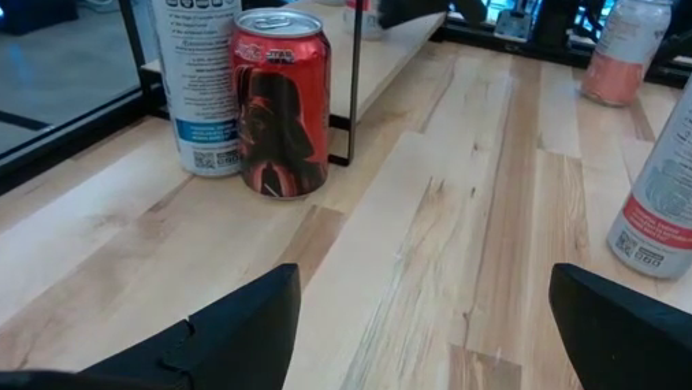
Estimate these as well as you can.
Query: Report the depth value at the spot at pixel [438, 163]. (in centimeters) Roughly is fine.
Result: 41 centimetres.
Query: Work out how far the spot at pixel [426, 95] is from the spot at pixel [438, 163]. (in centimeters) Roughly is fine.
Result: 16 centimetres.
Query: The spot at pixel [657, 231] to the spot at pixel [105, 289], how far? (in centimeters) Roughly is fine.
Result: 36 centimetres.
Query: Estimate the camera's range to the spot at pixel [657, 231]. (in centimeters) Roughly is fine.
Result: 28 centimetres.
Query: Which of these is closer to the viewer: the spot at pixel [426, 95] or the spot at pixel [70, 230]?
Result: The spot at pixel [70, 230].
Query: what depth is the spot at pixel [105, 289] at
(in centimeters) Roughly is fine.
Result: 28 centimetres.
